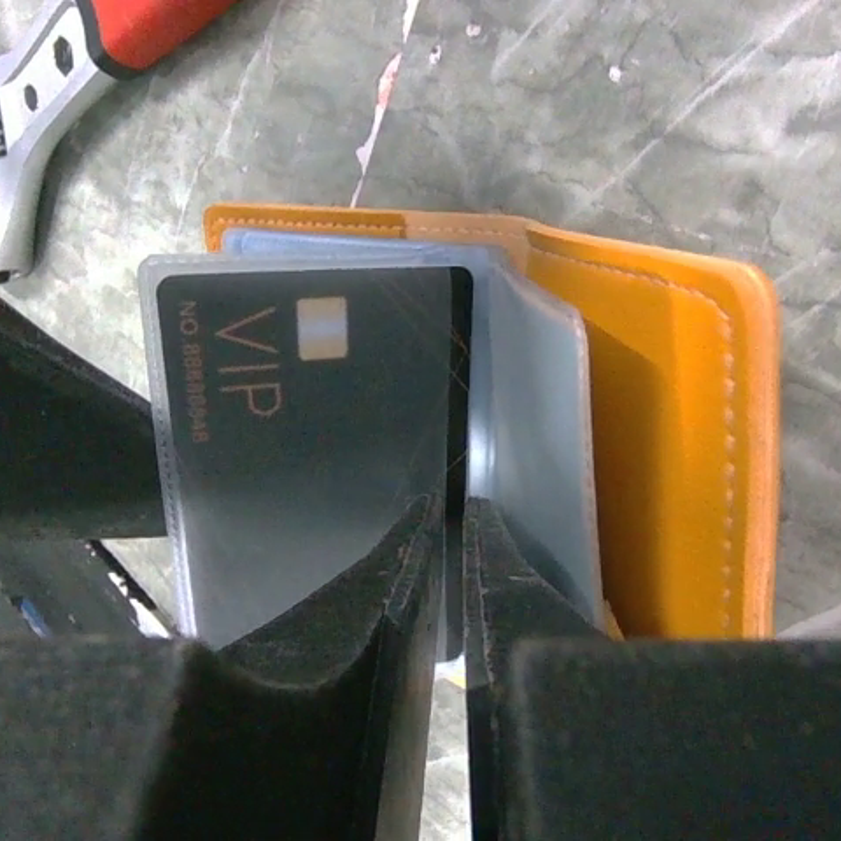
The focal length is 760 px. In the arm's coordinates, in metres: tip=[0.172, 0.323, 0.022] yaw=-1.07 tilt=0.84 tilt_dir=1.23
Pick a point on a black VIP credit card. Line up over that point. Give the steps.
Black VIP credit card: at (316, 354)
Spot straight below the gripper: (484, 496)
Offset right in the picture ≈ -0.013 m
Offset up in the picture ≈ 0.033 m
Picture right, in the arm's axes = (cos(yaw), sin(yaw)) = (cos(-1.07), sin(-1.07)) = (0.480, -0.877)
Picture up, in the arm's axes = (-sin(yaw), cos(yaw)) = (0.877, 0.480)
Move = offset right × picture right + offset up × picture up = -0.013 × (0.480, -0.877) + 0.033 × (0.877, 0.480) = (0.023, 0.027) m
Target = tip + move = (0.172, 0.323) + (0.023, 0.027) = (0.195, 0.350) m
Distance to move = √(0.023² + 0.027²) = 0.035 m
Already lined up (within 0.02 m)? 0.035 ≥ 0.02, so no
